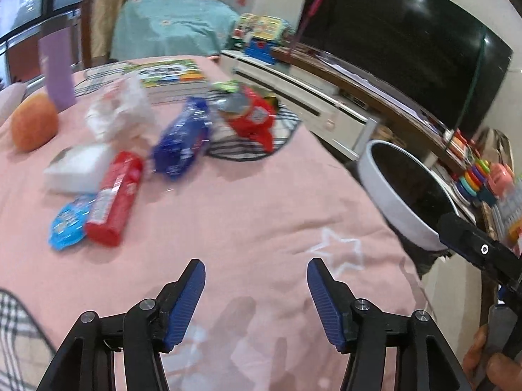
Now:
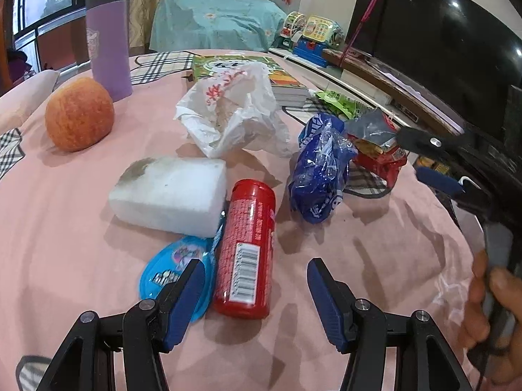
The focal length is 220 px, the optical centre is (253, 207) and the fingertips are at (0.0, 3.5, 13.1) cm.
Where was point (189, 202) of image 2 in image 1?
[81, 168]
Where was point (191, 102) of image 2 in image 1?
[98, 105]
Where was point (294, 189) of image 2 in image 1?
[153, 154]
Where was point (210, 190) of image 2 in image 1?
[94, 160]
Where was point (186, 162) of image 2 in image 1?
[88, 146]
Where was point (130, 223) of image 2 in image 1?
[55, 190]
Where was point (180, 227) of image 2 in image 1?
[76, 186]
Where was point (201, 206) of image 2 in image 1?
[87, 170]
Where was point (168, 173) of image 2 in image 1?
[77, 154]
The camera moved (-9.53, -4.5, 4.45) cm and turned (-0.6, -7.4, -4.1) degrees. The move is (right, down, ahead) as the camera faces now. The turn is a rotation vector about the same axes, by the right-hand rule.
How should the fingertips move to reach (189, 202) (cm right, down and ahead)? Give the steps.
In image 1: (81, 168)
Lens distortion: too large to triangulate
Depth by eye ≈ 12.6 cm
Right of the camera = (x − centre x) × depth / focal length = (189 − 253) × 12.6 / 220 = -3.7 cm
Down from the camera = (y − centre y) × depth / focal length = (202 − 207) × 12.6 / 220 = -0.3 cm
From the fingertips = (right, down, depth) − fingertips = (-3.7, -0.3, 12.6) − (0.0, 3.5, 13.1) = (-3.7, -3.8, -0.5) cm
Between the fingers? no
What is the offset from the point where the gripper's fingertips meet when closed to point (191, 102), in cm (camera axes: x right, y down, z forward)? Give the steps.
In image 1: (98, 105)
Lens distortion: too large to triangulate
Depth by eye ≈ 15.8 cm
Right of the camera ≈ -5.0 cm
Down from the camera ≈ -8.5 cm
From the fingertips = (right, down, depth) − fingertips = (-5.0, -8.5, 15.8) − (0.0, 3.5, 13.1) = (-5.0, -12.0, 2.7) cm
Between the fingers? no
